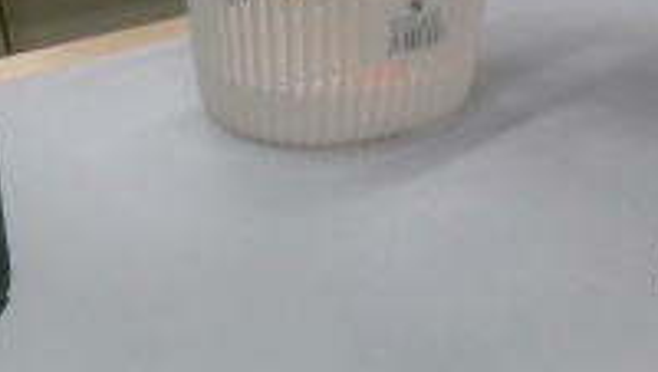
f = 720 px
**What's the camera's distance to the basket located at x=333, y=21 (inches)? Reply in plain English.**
The camera is 11.8 in from the basket located at x=333, y=21.

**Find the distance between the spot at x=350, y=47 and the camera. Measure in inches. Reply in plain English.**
Its depth is about 12.1 in.

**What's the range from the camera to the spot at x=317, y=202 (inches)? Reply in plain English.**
Somewhere near 11.9 in.

